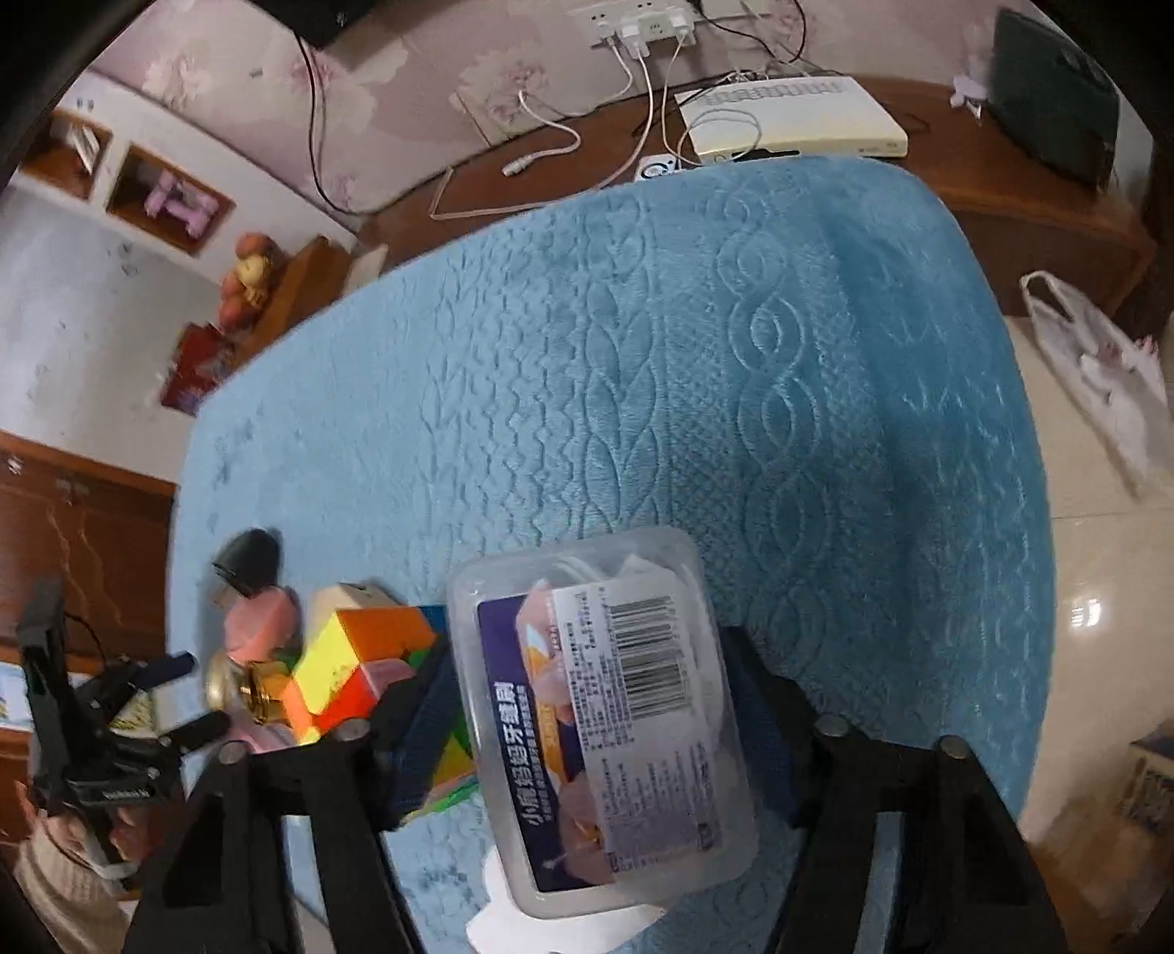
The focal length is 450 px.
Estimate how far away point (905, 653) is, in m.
0.09
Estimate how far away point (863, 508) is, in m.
0.10
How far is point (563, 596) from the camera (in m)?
0.09
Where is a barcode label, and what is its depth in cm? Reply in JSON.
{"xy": [642, 627], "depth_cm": 9.3}
